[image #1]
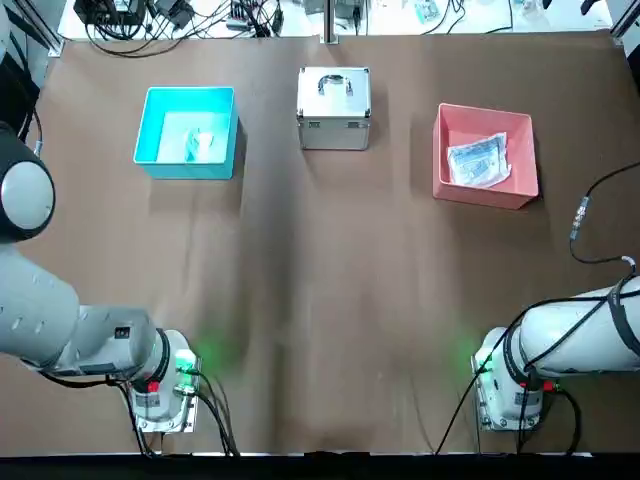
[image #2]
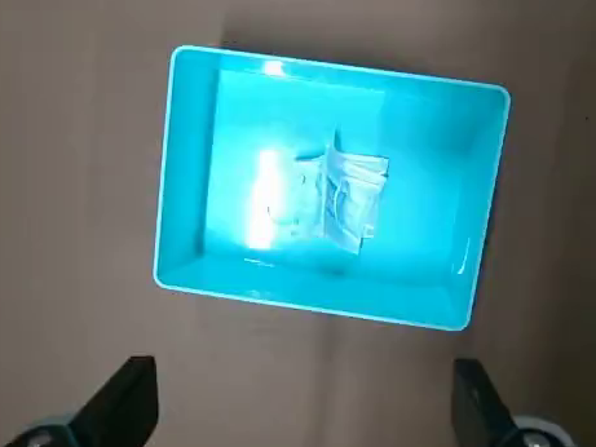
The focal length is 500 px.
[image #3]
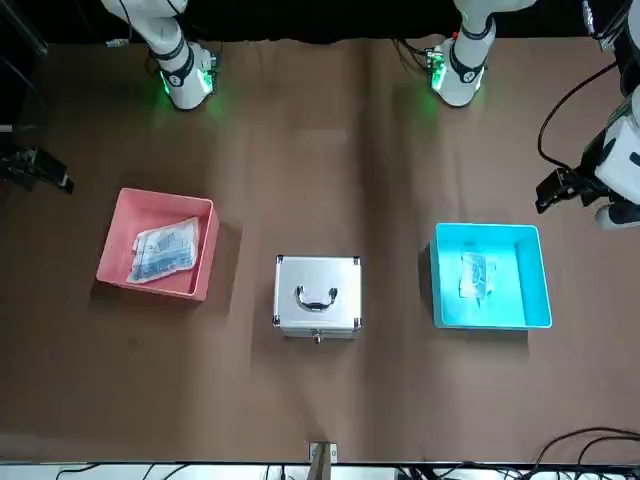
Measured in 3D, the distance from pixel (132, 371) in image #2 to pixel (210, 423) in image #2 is 0.57 m.
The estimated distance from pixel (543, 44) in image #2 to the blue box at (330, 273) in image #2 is 0.35 m.
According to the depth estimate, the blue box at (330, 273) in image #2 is 0.60 m from the camera.
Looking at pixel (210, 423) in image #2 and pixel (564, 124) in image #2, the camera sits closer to pixel (564, 124) in image #2.
